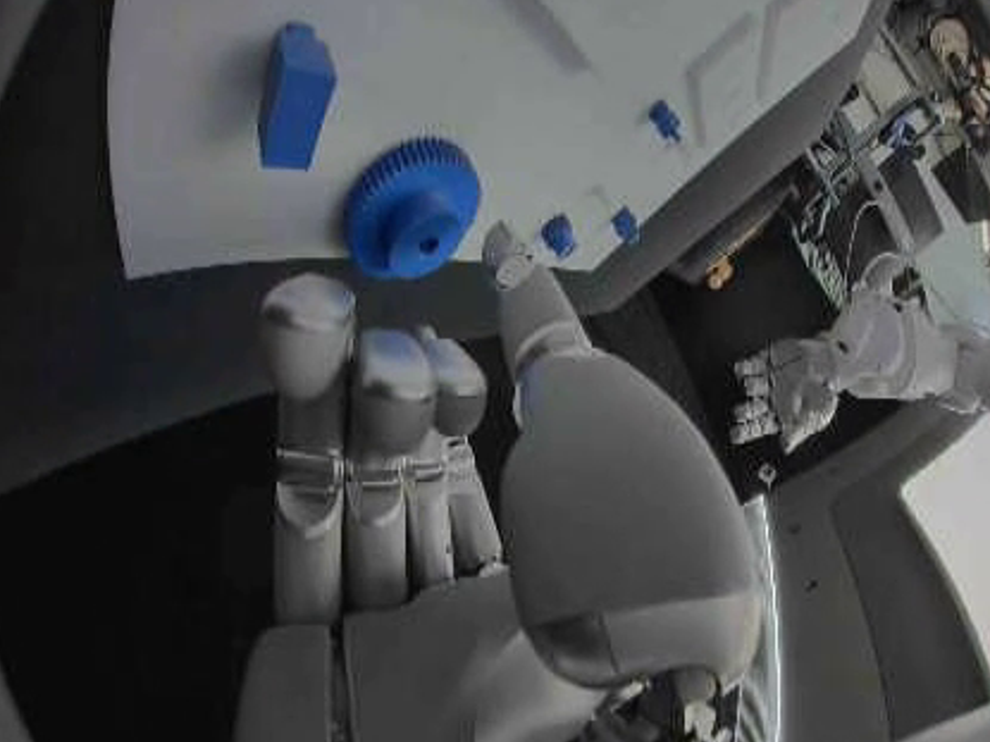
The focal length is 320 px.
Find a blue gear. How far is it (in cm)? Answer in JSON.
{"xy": [409, 208], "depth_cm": 11.0}
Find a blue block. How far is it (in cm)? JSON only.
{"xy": [299, 77], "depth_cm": 4.4}
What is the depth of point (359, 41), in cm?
6.3
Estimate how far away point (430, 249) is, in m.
0.131
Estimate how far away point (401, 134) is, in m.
0.097
